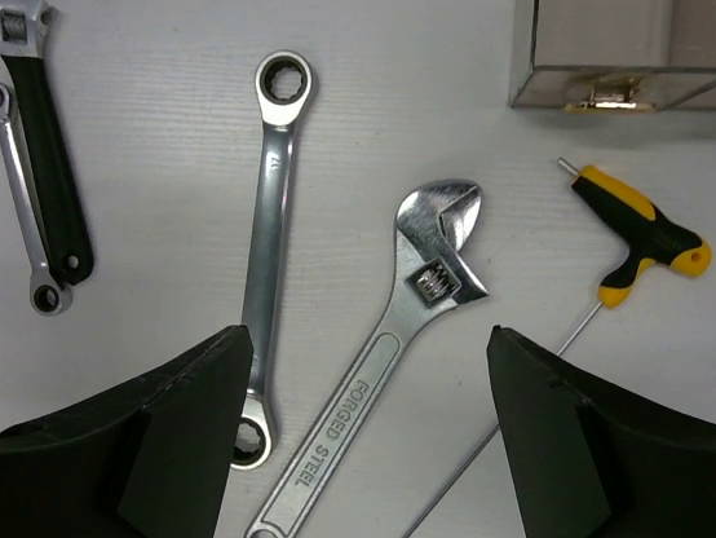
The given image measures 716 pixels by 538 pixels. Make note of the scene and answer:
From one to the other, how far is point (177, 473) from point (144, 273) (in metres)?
0.220

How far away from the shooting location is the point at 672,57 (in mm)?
197

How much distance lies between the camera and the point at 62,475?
0.062 meters

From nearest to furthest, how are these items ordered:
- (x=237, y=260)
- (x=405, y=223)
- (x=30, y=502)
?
(x=30, y=502) → (x=405, y=223) → (x=237, y=260)

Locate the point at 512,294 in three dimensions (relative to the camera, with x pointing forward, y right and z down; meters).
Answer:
(0.270, 0.082, 0.013)

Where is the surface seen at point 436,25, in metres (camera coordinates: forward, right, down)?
(0.265, 0.041, -0.128)

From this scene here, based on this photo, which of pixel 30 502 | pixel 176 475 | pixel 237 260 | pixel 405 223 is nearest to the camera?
pixel 30 502

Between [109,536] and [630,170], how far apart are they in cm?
27.1

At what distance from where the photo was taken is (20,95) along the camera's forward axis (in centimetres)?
28.8

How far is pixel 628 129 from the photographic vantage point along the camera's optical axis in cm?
25.7

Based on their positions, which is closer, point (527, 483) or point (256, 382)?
point (527, 483)

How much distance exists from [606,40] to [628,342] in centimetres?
15.2

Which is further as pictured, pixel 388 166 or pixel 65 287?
pixel 65 287

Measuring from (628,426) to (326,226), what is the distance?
0.219 meters

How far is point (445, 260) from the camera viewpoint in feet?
0.858

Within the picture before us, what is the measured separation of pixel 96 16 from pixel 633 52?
279mm

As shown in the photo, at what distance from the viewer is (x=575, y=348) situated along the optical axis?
268 mm

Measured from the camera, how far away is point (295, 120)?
270mm

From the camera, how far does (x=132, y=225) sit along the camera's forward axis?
294 millimetres

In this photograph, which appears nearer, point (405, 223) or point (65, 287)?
point (405, 223)

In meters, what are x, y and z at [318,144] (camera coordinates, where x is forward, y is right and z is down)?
(0.277, -0.021, -0.068)

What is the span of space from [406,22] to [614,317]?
190 millimetres

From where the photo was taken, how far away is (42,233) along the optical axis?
0.300 meters
